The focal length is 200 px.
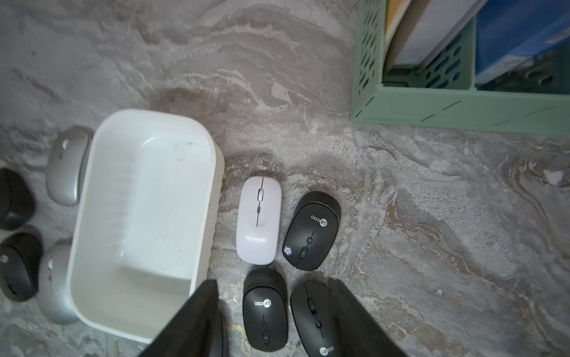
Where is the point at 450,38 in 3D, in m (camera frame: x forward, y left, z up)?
(0.200, -0.179, 0.128)

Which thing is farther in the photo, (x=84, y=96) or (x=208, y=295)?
(x=84, y=96)

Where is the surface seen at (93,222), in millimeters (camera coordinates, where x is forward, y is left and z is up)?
(260, 235, -56)

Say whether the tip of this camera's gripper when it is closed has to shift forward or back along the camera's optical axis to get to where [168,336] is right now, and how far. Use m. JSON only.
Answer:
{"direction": "back", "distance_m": 0.034}

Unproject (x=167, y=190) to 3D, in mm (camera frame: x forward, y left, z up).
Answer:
(301, 160, -21)

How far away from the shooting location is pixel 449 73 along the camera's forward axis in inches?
8.21

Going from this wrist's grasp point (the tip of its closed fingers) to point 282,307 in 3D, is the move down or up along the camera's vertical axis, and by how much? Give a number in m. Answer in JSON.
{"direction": "down", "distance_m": 0.104}

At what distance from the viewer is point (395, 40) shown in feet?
0.652

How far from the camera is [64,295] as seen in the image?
0.289 m

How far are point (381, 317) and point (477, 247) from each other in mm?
150

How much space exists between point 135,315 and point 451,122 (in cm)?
45.7

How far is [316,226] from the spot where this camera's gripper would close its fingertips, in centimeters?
16.3

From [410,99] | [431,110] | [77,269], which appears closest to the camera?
[410,99]

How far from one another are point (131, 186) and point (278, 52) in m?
0.291

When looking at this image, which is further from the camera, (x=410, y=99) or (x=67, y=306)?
(x=67, y=306)

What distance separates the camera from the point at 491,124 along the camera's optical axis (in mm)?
239

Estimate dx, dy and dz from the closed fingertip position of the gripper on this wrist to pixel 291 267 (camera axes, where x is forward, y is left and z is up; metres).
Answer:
(0.185, -0.024, -0.069)

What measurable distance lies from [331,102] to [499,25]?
161 mm

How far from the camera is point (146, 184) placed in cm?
30.5

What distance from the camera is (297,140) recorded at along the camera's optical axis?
0.289m

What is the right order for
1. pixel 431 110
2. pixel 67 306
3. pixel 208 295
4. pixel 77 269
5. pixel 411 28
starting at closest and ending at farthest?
pixel 208 295 < pixel 411 28 < pixel 431 110 < pixel 77 269 < pixel 67 306

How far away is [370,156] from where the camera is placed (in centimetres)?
27.7

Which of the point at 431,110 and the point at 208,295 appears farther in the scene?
the point at 431,110

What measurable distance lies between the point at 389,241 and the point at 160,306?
32.5 cm

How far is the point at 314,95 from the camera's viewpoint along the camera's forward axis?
29.0 centimetres

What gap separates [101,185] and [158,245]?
107mm

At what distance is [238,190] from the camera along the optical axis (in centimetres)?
29.4
